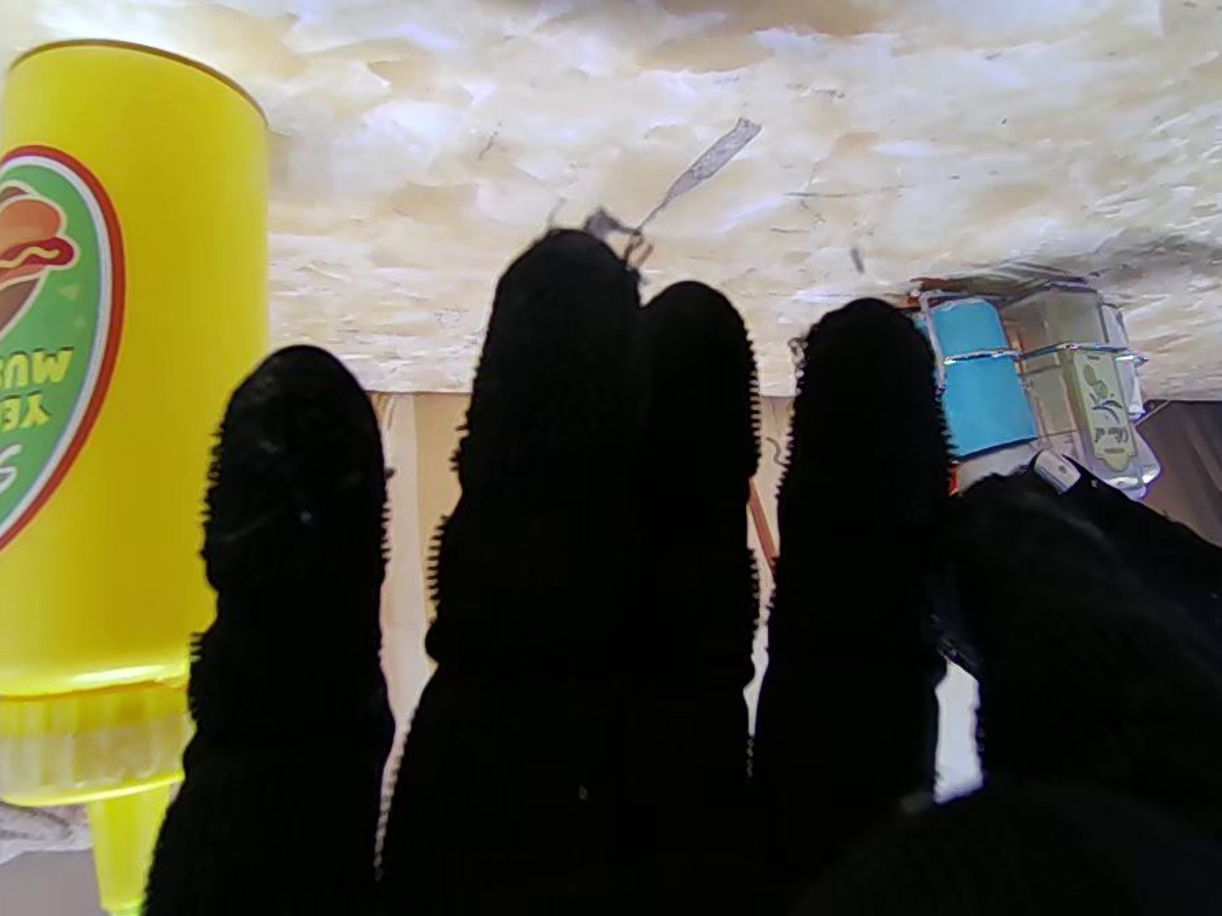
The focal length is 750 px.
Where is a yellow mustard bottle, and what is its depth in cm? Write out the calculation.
Position in the image: (117, 396)
Opposite edges: (89, 820), (149, 49)
Span in pixels = sqrt((149 - 89)^2 + (820 - 49)^2) = 773 px
Physical span ≈ 14.0 cm
Distance from the camera = focal length * physical span / span in pixels = 750 * 14.0 / 773 = 13.6 cm
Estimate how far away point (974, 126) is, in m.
0.202
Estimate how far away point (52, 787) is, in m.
0.117
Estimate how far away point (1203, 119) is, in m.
0.212
